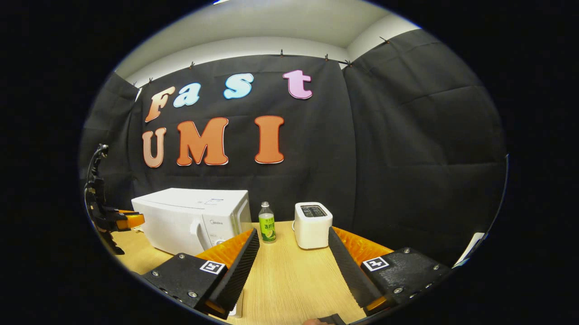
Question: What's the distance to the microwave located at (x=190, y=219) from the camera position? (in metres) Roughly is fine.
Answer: The depth is 0.28m.

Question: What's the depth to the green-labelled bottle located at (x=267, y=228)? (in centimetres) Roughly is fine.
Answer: Around 51cm.

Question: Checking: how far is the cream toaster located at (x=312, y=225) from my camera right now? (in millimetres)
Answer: About 439mm.

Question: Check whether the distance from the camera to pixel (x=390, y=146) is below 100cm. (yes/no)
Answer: yes

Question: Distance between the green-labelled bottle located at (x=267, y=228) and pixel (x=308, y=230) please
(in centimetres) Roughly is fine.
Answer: It's about 17cm.

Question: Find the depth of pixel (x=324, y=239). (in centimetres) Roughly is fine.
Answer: 44cm or so.

